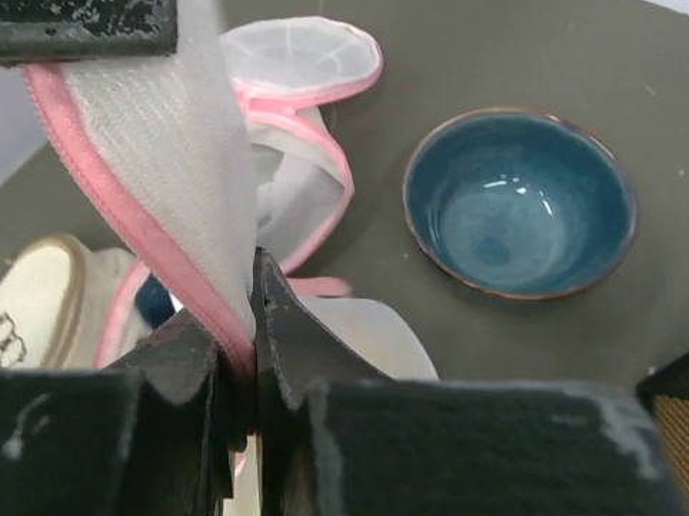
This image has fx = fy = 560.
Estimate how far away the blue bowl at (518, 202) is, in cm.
38.7
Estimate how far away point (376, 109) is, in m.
0.496
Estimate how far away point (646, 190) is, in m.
0.410
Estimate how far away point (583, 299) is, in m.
0.381
